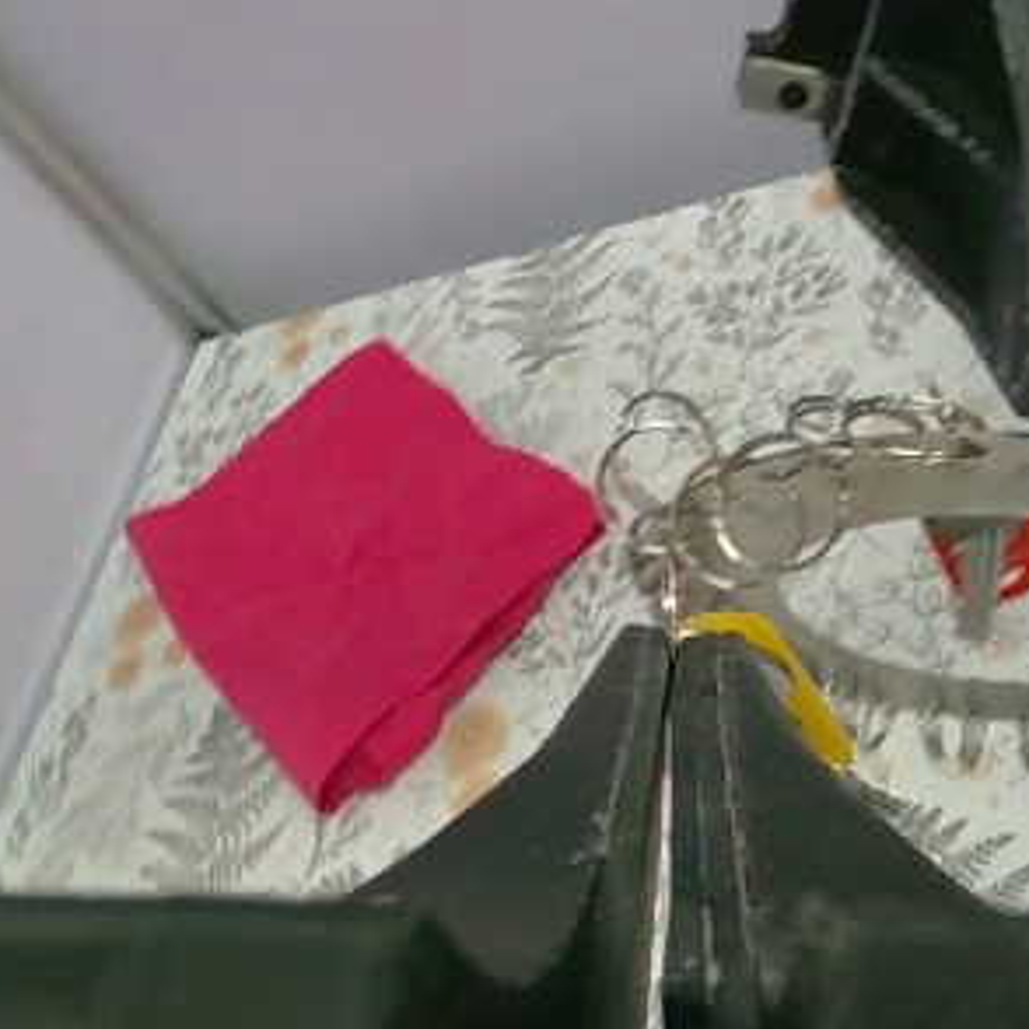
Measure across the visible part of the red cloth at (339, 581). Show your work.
Real span: about 21.2 cm
Edge pixels: (218, 684), (502, 445)
Span in pixels = sqrt((502 - 218)^2 + (684 - 445)^2) = 371 px
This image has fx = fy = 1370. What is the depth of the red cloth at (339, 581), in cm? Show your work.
Depth = focal length * real span / span in pixels = 1370 * 21.2 / 371 = 78.3 cm
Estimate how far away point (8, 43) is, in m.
0.90
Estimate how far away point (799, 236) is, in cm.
82.8
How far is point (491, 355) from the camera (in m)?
0.88
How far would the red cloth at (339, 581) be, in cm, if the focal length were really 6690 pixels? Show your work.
Depth = focal length * real span / span in pixels = 6690 * 21.2 / 371 = 382.3 cm
